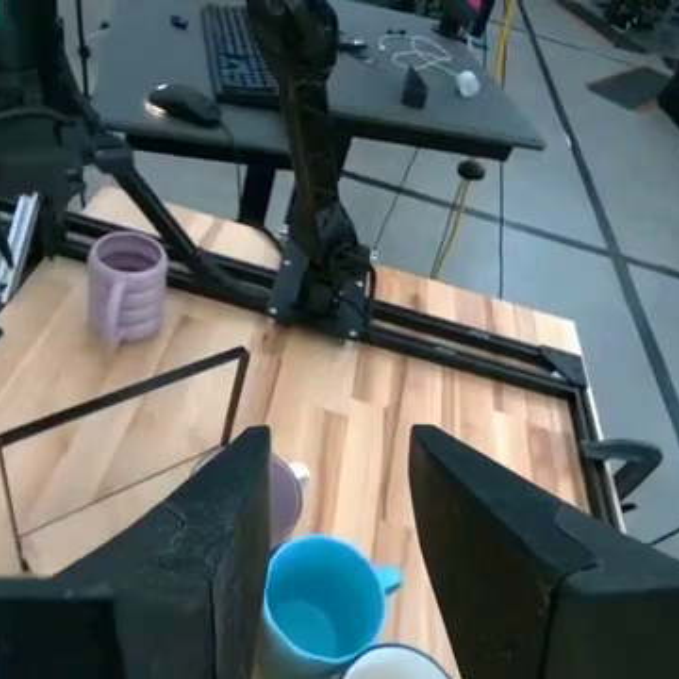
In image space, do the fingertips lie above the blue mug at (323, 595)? yes
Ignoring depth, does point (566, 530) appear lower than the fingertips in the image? yes
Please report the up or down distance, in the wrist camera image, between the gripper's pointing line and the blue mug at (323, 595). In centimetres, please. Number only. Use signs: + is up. -28.7
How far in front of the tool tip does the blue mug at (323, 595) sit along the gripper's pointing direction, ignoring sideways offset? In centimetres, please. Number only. 27.2
